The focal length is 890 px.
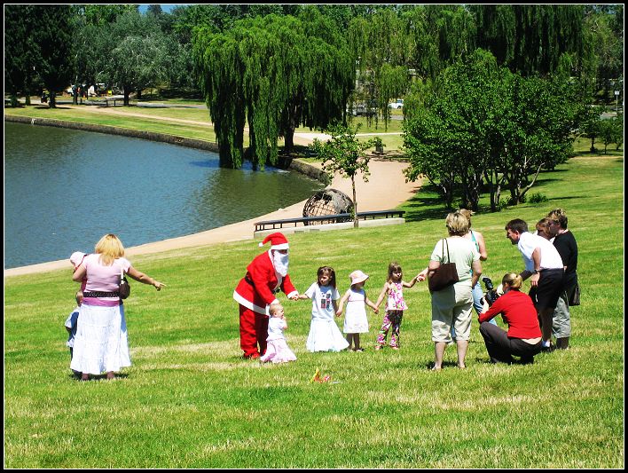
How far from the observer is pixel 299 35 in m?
59.2

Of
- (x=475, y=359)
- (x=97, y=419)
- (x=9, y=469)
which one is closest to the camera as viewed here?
(x=9, y=469)

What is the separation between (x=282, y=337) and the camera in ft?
38.3

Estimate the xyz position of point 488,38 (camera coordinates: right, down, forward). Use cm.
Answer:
(1057, -1200, 5397)

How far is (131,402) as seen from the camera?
9258 mm

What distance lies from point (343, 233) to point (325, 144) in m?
4.83

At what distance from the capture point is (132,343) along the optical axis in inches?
629

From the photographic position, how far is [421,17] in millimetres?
62562

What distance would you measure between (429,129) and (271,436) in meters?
30.1

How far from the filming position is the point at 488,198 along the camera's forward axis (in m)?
43.4

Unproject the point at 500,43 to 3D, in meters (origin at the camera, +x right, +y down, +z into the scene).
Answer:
(11.26, -11.66, 53.66)

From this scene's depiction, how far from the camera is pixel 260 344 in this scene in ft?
40.0

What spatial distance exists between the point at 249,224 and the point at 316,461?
1346 inches

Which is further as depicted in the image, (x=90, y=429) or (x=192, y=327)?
(x=192, y=327)

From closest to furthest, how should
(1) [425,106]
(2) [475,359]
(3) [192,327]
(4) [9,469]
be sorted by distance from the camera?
(4) [9,469] → (2) [475,359] → (3) [192,327] → (1) [425,106]

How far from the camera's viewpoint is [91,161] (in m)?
67.4

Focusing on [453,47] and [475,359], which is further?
[453,47]

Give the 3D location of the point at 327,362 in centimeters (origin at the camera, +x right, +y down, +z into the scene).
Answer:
(18, 162, 1143)

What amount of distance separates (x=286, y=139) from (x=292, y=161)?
1749 mm

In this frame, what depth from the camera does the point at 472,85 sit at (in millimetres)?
37031

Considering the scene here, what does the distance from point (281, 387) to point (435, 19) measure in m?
55.9

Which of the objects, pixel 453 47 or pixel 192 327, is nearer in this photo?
pixel 192 327

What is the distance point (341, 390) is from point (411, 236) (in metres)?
21.2
